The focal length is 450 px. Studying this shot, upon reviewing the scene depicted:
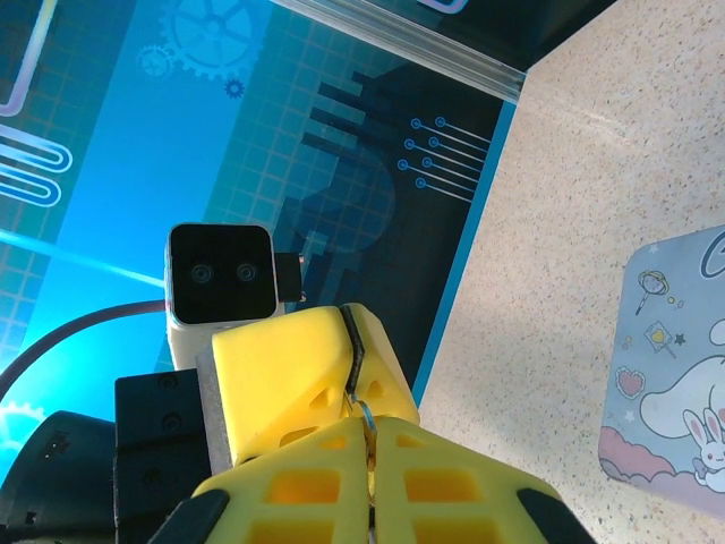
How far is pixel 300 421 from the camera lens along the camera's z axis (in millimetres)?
100

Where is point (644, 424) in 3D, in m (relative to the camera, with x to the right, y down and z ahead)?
(0.137, 0.072, 0.215)

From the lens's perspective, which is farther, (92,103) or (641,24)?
(92,103)

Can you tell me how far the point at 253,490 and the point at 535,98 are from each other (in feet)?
2.275

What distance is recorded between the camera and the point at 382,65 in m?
0.736

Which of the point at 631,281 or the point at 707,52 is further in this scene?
the point at 707,52

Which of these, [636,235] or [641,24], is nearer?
[636,235]

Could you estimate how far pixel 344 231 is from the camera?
29.08 inches

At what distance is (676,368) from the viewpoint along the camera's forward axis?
20.8cm

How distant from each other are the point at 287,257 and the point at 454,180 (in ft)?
2.035

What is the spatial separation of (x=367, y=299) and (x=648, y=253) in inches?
20.82

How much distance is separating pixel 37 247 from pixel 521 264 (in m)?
0.683

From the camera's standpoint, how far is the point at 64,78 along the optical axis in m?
0.652

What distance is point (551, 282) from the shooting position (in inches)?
18.05

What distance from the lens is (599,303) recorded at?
0.379 metres

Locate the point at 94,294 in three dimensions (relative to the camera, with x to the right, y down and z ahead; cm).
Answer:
(-41.0, 2.7, 66.9)

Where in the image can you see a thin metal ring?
(367, 414)

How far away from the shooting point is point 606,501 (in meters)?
0.309
